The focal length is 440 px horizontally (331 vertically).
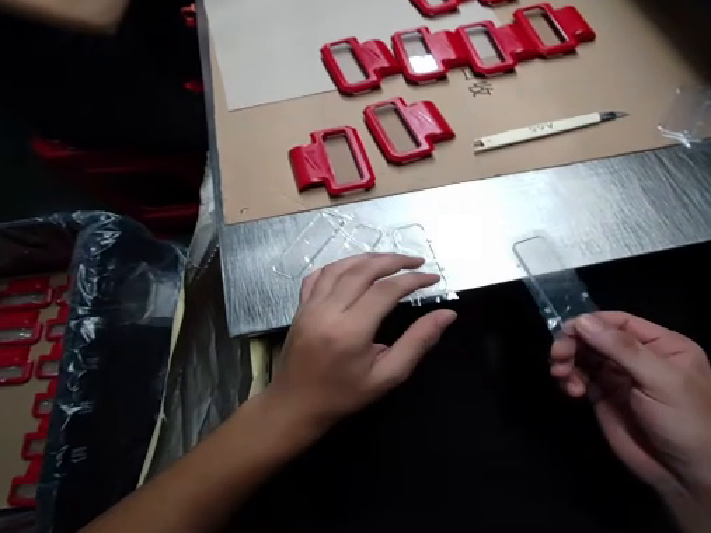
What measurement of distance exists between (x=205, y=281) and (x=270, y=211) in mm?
129

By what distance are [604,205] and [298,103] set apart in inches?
13.00

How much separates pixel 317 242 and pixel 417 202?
9.9 centimetres

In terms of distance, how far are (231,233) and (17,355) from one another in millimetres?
653

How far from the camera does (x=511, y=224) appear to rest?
0.36 meters

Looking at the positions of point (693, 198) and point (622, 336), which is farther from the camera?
point (693, 198)

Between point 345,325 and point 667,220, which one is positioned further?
point 667,220

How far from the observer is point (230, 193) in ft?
1.42

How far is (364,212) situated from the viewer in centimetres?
39.6

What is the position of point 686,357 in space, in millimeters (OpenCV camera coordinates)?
(197, 73, 248)

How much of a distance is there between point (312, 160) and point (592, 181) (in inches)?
10.03

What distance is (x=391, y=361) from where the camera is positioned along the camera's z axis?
285 millimetres

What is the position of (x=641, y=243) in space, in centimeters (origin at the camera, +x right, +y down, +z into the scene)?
(23.3, -2.4, 33.1)

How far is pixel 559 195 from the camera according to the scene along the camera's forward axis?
35.9 cm

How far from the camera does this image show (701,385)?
226 millimetres

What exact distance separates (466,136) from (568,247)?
0.17 m

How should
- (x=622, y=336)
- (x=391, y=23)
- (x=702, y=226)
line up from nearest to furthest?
(x=622, y=336)
(x=702, y=226)
(x=391, y=23)

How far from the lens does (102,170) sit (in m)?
1.04

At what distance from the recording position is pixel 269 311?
388mm

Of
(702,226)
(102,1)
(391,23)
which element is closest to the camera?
(702,226)

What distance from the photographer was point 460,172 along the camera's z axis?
0.39m

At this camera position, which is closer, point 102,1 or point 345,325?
point 345,325

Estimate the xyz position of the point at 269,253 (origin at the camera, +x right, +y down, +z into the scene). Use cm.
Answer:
(-7.4, -1.7, 40.6)
